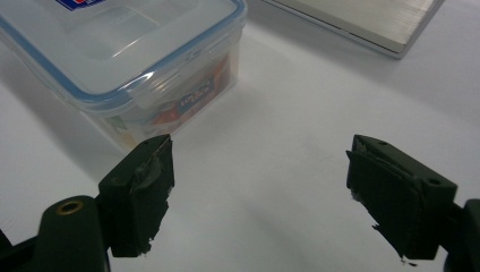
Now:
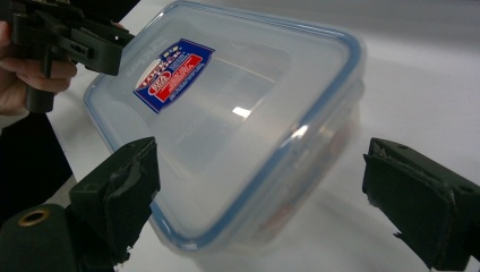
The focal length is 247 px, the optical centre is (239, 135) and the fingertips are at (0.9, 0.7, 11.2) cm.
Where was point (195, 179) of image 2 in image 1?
[100, 63]
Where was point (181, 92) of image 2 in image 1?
[96, 2]
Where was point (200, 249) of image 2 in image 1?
[97, 103]
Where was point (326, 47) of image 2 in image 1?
[223, 1]
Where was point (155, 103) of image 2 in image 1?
[69, 3]
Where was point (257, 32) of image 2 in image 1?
out of view
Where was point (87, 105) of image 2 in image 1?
out of view
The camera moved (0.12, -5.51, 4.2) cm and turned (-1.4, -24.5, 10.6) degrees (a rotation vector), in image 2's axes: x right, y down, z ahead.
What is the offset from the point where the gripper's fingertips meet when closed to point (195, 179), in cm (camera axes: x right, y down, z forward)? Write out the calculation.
Match in image 1: (100, 63)
Lens distortion: small
With the camera's turn undone = (100, 63) rotated by (1.4, 24.5, -10.6) degrees = (208, 81)
Disparity in y = 81 - 179 = -98 px
Pixels from centre = 81 - 135 = -54 px
Depth = (focal length * move down - pixels from centre * move ahead) / disparity = (247 * (-5.51) - (-54) * 4.2) / (-98) = (-1360.97 - (-226.8)) / (-98) = -1134.17 / (-98) = 11.6 cm
Right of the camera = (x - centre x) * depth / focal length = (195 - 239) * 11.6 / 247 = -2.1 cm
Down from the camera = (y - centre y) * depth / focal length = (179 - 135) * 11.6 / 247 = 2.1 cm
Offset = (right, down, depth) - fingertips = (-2.1, 2.1, 11.6) - (0.9, 0.7, 11.2) = (-3.0, 1.4, 0.4) cm
If I closed now, would that point be between the fingertips? maybe
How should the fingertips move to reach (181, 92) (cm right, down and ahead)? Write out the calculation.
Match in image 1: (96, 2)
Lens distortion: small
With the camera's turn undone = (96, 2) rotated by (1.4, 24.5, -10.6) degrees = (195, 30)
Disparity in y = 30 - 92 = -62 px
Pixels from centre = 30 - 135 = -105 px
Depth = (focal length * move down - pixels from centre * move ahead) / disparity = (247 * (-5.51) - (-105) * 4.2) / (-62) = (-1360.97 - (-441)) / (-62) = -919.97 / (-62) = 14.8 cm
Right of the camera = (x - centre x) * depth / focal length = (181 - 239) * 14.8 / 247 = -3.5 cm
Down from the camera = (y - centre y) * depth / focal length = (92 - 135) * 14.8 / 247 = -2.6 cm
Offset = (right, down, depth) - fingertips = (-3.5, -2.6, 14.8) - (0.9, 0.7, 11.2) = (-4.4, -3.3, 3.6) cm
If I closed now, would that point be between the fingertips? no
